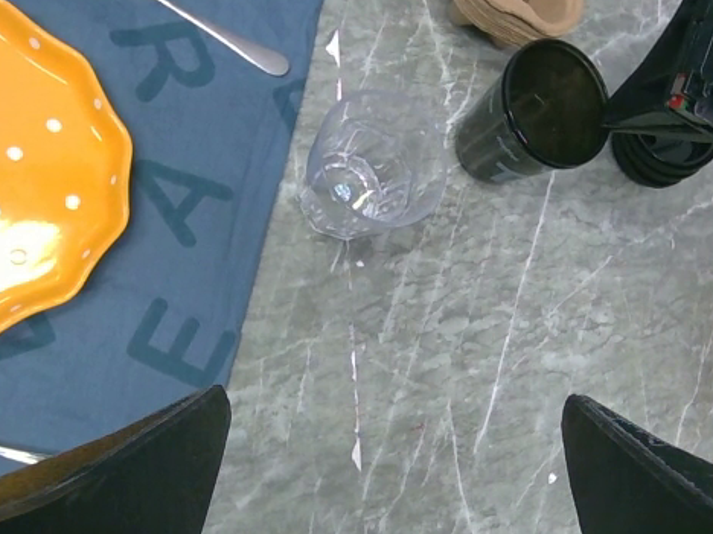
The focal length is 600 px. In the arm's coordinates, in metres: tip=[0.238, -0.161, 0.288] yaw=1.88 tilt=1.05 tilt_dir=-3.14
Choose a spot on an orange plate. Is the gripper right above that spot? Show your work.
Orange plate: pixel (8, 193)
Spot straight below the gripper: (215, 392)
Error right in the image ~ -0.122 m
Error up in the image ~ 0.114 m
Image right, in the arm's axes = (cos(yaw), sin(yaw)) = (cos(1.88), sin(1.88)) = (-0.304, 0.953)
Image up, in the arm's axes = (-sin(yaw), cos(yaw)) = (-0.953, -0.304)
Move = error right * image right + error up * image up = -0.122 * (-0.304, 0.953) + 0.114 * (-0.953, -0.304) = (-0.072, -0.151) m
Goal = tip + move = (0.238, -0.161) + (-0.072, -0.151) = (0.166, -0.312) m
Distance to move = sqrt((-0.072)**2 + (-0.151)**2) = 0.167 m
Lined up (within 0.02 m)? 0.167 >= 0.02, so no
